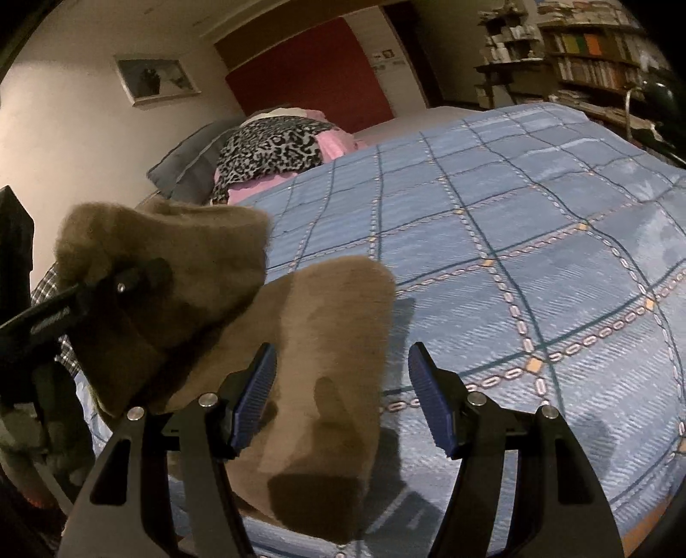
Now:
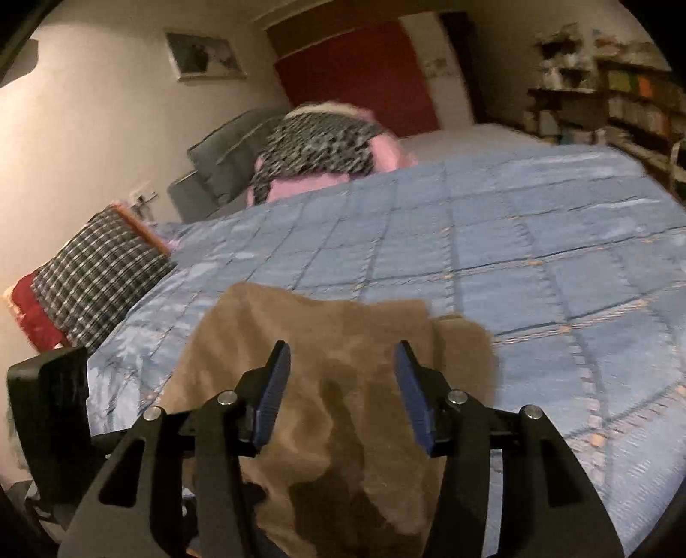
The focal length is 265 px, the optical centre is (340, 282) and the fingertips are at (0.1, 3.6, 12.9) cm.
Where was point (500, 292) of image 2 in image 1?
[422, 243]
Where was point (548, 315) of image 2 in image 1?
[471, 253]
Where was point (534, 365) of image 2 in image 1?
[451, 299]
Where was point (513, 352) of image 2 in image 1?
[429, 291]
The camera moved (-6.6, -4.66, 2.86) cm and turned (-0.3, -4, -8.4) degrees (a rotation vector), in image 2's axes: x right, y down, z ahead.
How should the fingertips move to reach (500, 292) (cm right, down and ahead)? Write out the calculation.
Same point in image 1: (422, 243)
Lens distortion: too large to triangulate
Depth ~ 28.2 cm
Right of the camera ~ 19.8 cm
Down from the camera ~ 1.3 cm
From the fingertips = (right, down, depth) - fingertips = (19.8, 1.3, 28.2) - (0.1, 3.6, 12.9) = (19.7, -2.3, 15.3) cm
Is that point where the fingertips would close? no
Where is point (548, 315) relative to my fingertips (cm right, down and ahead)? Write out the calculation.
Same point in image 1: (471, 253)
Lens distortion: too large to triangulate
Depth ~ 22.3 cm
Right of the camera ~ 23.0 cm
Down from the camera ~ 3.7 cm
From the fingertips = (right, down, depth) - fingertips = (23.0, 3.7, 22.3) - (0.1, 3.6, 12.9) = (22.9, 0.1, 9.4) cm
Is that point where the fingertips would close? no
